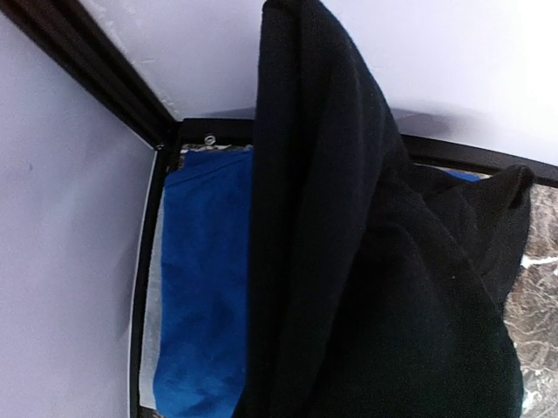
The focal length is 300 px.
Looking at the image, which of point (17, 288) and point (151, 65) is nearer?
point (17, 288)

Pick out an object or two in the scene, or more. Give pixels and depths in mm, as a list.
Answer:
- pale wall (471, 52): 144 mm

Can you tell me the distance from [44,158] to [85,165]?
4.8cm

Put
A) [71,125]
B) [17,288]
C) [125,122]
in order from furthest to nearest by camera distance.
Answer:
[125,122] > [71,125] > [17,288]

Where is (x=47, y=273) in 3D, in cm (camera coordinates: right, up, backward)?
(-16.5, -4.6, -17.4)

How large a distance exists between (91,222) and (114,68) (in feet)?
0.431

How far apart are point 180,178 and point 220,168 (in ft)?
0.103

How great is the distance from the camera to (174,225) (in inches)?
8.31

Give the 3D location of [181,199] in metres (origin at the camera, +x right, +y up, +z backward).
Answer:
(-0.064, 0.007, -0.208)

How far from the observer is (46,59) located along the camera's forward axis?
14.8 centimetres

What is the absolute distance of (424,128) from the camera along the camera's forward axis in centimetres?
25.1

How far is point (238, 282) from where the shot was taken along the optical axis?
0.669ft

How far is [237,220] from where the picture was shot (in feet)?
0.665

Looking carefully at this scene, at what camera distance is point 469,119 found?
0.218 metres

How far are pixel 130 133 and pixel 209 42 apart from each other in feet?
0.467

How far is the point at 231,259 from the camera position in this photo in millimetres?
207

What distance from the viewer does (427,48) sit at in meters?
0.154

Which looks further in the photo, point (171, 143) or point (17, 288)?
point (171, 143)
